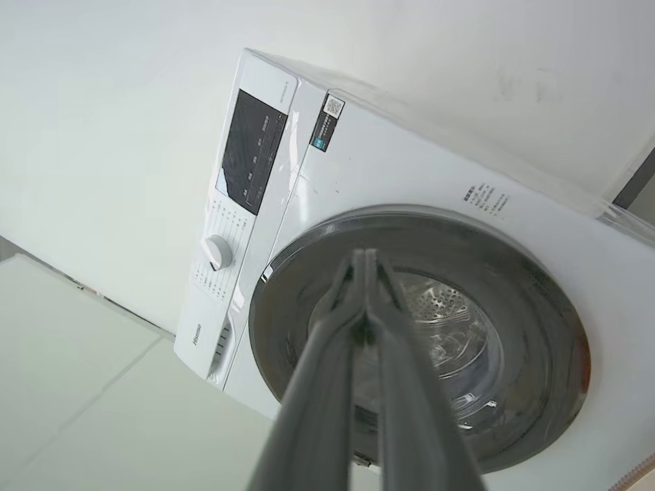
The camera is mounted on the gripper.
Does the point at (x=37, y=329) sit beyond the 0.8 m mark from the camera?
Yep
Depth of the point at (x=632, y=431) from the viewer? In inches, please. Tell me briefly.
The estimated depth of the point at (x=632, y=431) from the camera is 18.2 in.
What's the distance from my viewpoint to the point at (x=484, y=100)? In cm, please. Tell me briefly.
The point at (x=484, y=100) sits 85.5 cm from the camera.
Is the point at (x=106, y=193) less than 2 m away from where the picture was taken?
Yep
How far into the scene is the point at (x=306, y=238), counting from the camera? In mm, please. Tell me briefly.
The camera sees the point at (x=306, y=238) at a depth of 452 mm.
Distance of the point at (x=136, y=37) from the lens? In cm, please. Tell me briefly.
The camera sees the point at (x=136, y=37) at a depth of 113.0 cm.
